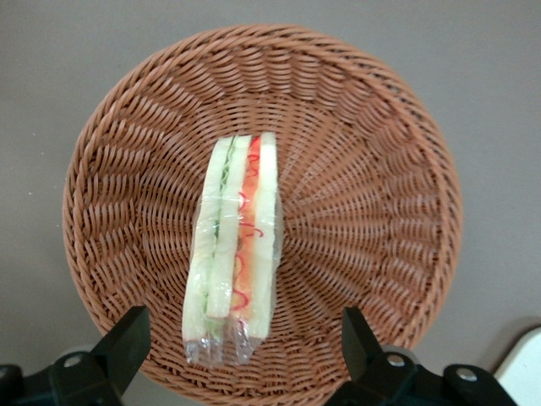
**Question:** tool tip to the sandwich near [236, 254], in tool frame
Round it. Spell it out. Don't guess: give 'N/A' if it isn't shown.
**Answer:** One centimetre to the left, two centimetres up and three centimetres forward

